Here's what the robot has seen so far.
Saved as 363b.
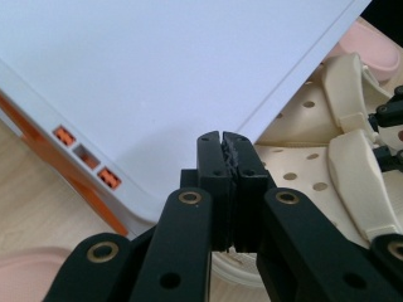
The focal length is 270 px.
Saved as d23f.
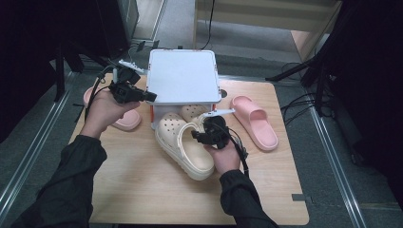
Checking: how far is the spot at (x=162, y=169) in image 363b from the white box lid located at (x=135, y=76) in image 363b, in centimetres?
5.2 centimeters.
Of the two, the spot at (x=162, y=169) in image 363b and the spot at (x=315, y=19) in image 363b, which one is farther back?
The spot at (x=315, y=19) in image 363b.
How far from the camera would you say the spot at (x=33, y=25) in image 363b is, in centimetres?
13.6 centimeters.
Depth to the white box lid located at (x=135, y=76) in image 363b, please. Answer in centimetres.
13.7 centimeters.
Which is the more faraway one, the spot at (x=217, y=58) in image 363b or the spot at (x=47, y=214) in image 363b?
The spot at (x=47, y=214) in image 363b.
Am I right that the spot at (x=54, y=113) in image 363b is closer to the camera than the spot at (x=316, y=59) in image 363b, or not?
Yes.
